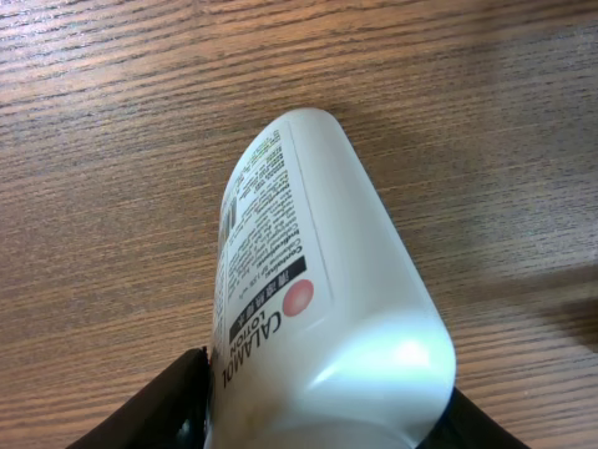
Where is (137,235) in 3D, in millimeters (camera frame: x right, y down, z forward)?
(-61, 4, 153)

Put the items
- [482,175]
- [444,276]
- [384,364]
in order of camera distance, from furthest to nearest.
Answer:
1. [444,276]
2. [482,175]
3. [384,364]

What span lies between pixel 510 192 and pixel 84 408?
0.214m

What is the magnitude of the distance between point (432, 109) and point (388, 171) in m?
0.026

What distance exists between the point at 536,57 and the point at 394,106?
0.161 feet

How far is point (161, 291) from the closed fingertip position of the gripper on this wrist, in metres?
0.090

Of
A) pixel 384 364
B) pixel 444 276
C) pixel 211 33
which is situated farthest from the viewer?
pixel 444 276

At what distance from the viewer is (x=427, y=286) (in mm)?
173

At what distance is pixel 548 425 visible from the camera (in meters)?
0.225

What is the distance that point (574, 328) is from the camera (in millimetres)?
191

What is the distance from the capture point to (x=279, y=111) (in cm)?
13.5

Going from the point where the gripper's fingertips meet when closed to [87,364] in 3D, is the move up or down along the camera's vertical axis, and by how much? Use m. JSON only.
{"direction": "down", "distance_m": 0.029}

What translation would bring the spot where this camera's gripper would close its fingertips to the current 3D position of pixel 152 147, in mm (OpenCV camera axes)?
(-50, -60, 43)

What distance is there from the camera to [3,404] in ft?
0.621

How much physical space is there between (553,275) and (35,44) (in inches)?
8.37

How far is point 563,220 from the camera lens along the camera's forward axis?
162 mm

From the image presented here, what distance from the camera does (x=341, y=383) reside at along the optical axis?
0.062 metres

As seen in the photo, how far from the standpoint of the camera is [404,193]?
0.152 meters

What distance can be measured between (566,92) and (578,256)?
0.241ft

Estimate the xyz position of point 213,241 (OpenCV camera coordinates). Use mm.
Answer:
(-33, 6, 156)

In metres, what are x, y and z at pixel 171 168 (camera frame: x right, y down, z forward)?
(-0.045, -0.019, 0.142)

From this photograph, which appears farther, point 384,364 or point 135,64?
point 135,64

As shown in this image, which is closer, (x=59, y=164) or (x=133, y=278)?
(x=59, y=164)

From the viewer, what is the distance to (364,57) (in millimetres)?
129

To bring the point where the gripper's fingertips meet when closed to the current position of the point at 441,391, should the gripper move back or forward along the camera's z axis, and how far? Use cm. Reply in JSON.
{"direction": "back", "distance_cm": 3.2}

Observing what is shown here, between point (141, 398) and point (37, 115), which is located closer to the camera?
point (141, 398)
